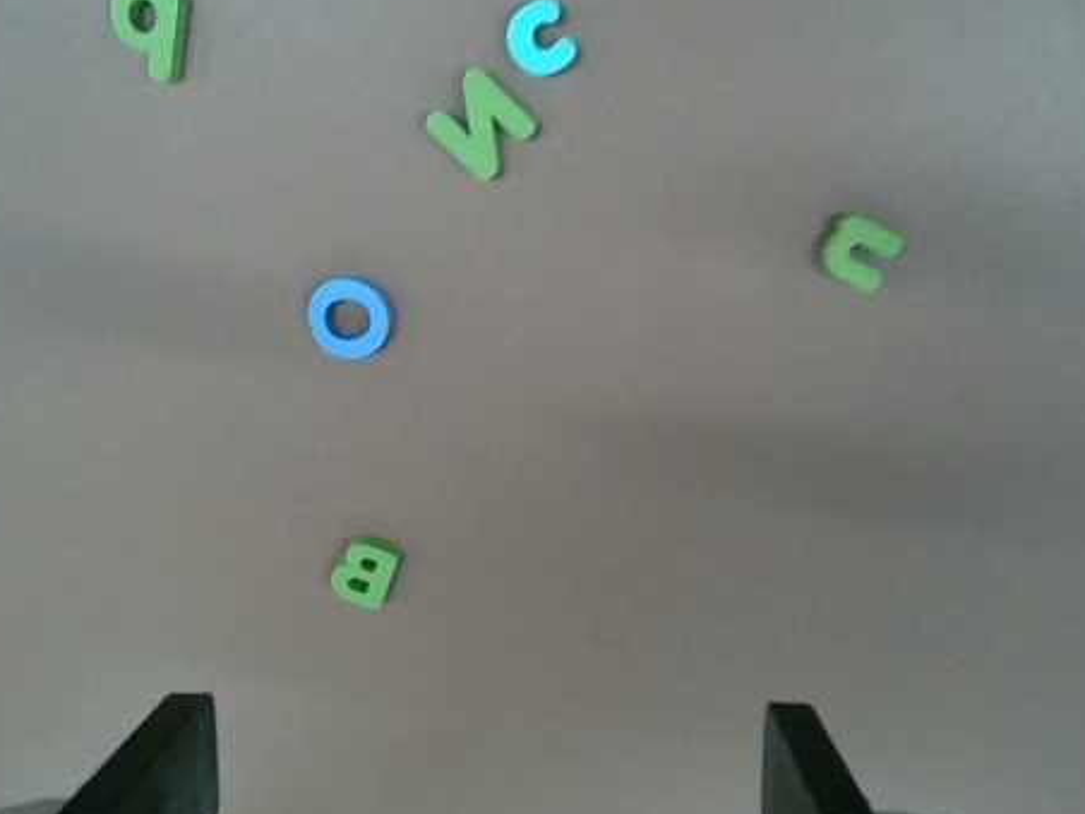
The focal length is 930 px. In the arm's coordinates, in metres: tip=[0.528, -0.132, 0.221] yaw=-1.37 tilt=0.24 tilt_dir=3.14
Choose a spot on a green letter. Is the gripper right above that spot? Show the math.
Green letter: pixel (490, 106)
Going straight down, the gripper lands at: (551, 367)
Offset right in the picture ≈ -0.019 m
Offset up in the picture ≈ 0.103 m
Picture right, in the arm's axes = (cos(yaw), sin(yaw)) = (cos(-1.37), sin(-1.37)) = (0.199, -0.980)
Picture up, in the arm's axes = (-sin(yaw), cos(yaw)) = (0.980, 0.199)
Move = offset right × picture right + offset up × picture up = -0.019 × (0.199, -0.980) + 0.103 × (0.980, 0.199) = (0.097, 0.039) m
New position = tip + move = (0.528, -0.132) + (0.097, 0.039) = (0.625, -0.093) m
Length of the move = √(0.097² + 0.039²) = 0.105 m
Lined up (within 0.02 m)? 0.105 ≥ 0.02, so no
